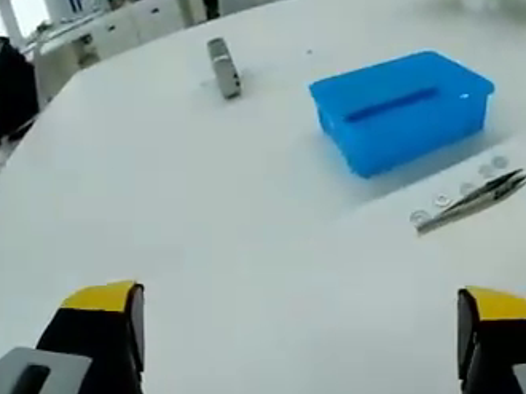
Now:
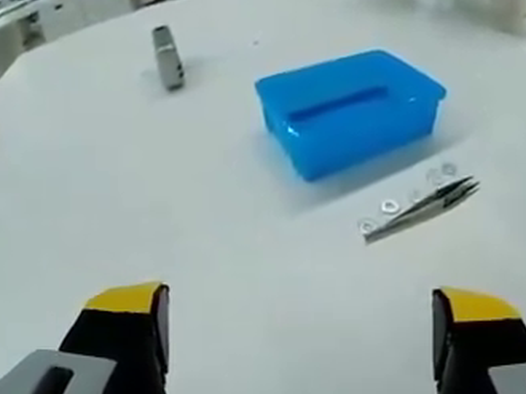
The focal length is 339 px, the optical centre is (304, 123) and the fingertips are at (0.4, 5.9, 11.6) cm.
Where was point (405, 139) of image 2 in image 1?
[457, 134]
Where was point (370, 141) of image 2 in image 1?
[422, 136]
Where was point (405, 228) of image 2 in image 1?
[456, 220]
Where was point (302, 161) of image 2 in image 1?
[357, 159]
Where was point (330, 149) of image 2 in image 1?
[384, 146]
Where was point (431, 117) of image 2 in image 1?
[481, 112]
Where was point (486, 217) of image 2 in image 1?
out of view
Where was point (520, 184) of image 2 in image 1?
out of view
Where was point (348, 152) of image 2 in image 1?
[401, 148]
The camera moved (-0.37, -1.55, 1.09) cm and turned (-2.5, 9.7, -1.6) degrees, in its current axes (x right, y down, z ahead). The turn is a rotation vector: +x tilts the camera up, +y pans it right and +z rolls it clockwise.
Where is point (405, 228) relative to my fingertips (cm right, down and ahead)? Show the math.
Match in image 1: (456, 220)
Lens distortion: too large to triangulate
Depth by eye: about 25.9 cm
Right of the camera: about 8.2 cm
Down from the camera: about 8.6 cm
From the fingertips = (right, down, depth) - fingertips = (8.2, 8.6, 25.9) - (0.4, 5.9, 11.6) = (7.8, 2.7, 14.3) cm
Would closing now pinch that exact spot? no
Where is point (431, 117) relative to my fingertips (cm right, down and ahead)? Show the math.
Match in image 1: (481, 112)
Lens distortion: too large to triangulate
Depth by eye: about 33.8 cm
Right of the camera: about 13.3 cm
Down from the camera: about -0.7 cm
From the fingertips = (right, down, depth) - fingertips = (13.3, -0.7, 33.8) - (0.4, 5.9, 11.6) = (12.9, -6.6, 22.2) cm
Would closing now pinch that exact spot? no
